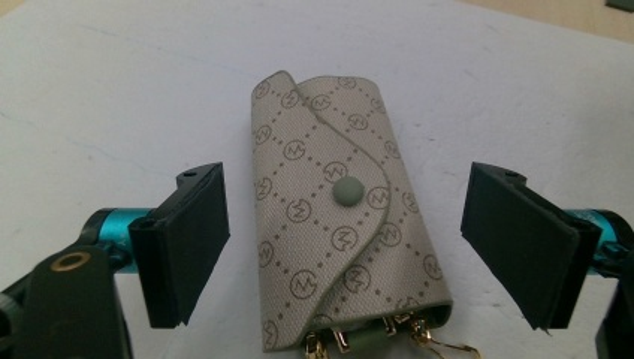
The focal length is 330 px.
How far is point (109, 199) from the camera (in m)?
0.14
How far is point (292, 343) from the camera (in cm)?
9.4
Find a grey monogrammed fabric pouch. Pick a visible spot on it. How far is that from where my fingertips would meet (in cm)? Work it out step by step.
Where the fingertips would meet: at (344, 201), depth ≈ 11.4 cm
Grey monogrammed fabric pouch: at (350, 272), depth ≈ 10.3 cm
Ahead = object depth − fingertip depth = 10.3 − 11.4 = -1.1 cm
Right of the fingertips ≈ 0.1 cm
Down from the fingertips ≈ 2.2 cm
Distance = √(ahead² + right² + down²) = √((-1.1)² + 0.1² + 2.2²) = 2.5 cm
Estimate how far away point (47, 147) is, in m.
0.15
